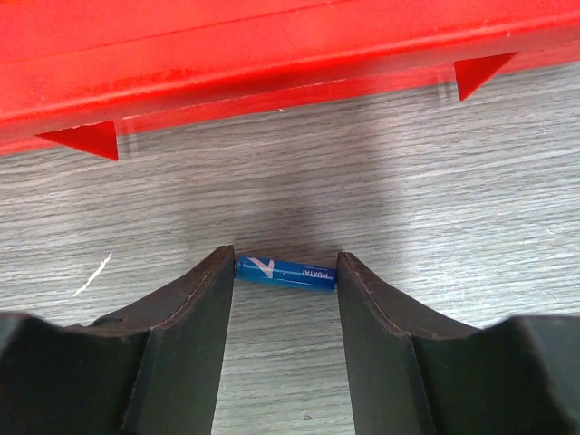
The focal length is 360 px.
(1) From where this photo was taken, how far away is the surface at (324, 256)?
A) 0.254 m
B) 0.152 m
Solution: B
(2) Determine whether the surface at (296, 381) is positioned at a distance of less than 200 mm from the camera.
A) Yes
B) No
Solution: A
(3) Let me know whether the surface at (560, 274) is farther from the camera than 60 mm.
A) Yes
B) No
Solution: A
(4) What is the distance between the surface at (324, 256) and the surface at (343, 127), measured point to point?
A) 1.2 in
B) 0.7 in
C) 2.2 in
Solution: C
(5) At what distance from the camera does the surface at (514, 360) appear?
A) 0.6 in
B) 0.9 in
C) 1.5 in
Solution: C
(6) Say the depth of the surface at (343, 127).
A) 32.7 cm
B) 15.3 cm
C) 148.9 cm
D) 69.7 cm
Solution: B
